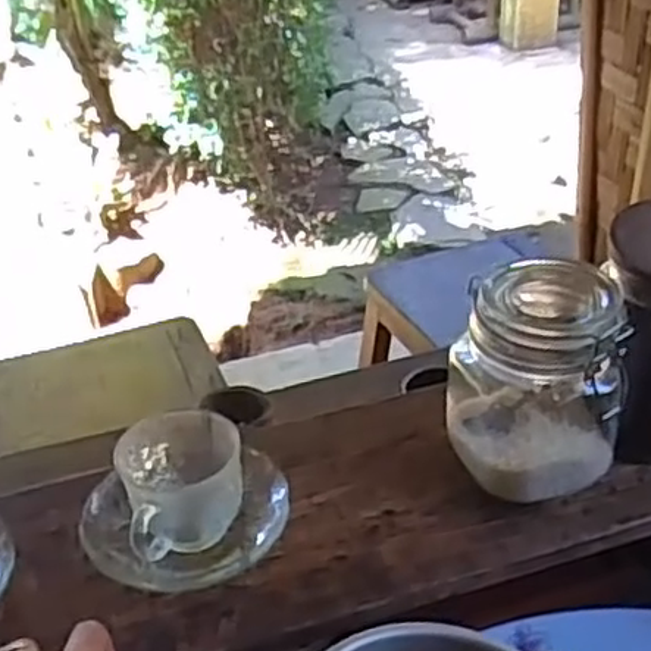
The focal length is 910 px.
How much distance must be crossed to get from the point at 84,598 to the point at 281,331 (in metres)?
2.322

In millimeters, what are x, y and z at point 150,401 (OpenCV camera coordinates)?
(-227, 100, 1192)

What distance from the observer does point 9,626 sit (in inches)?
22.93

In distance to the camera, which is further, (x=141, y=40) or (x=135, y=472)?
(x=141, y=40)

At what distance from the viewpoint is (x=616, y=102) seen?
1.437 m

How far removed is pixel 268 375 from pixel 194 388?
4.682ft

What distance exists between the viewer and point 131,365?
1254mm

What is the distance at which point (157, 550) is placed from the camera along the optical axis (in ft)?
1.980

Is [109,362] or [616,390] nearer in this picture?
[616,390]

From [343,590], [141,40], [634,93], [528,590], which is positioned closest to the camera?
[343,590]

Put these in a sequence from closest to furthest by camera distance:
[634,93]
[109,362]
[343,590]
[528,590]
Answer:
[343,590]
[528,590]
[109,362]
[634,93]

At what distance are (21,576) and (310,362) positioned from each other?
199.7cm

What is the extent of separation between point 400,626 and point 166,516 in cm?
17.2

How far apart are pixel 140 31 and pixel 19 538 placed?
2.396 m

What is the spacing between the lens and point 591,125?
1.504 meters

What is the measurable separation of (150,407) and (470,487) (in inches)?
24.11

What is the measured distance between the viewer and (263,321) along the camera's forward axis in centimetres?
297.7

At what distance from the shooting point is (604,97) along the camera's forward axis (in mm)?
1463

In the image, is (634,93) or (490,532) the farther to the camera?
(634,93)

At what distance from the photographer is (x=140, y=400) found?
1196 millimetres

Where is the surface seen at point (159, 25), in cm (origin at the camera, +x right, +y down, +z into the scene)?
(-48.7, -87.9, 274.7)

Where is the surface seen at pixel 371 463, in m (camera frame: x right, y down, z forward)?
(0.035, 0.105, 0.689)

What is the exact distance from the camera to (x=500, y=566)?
2.017 ft
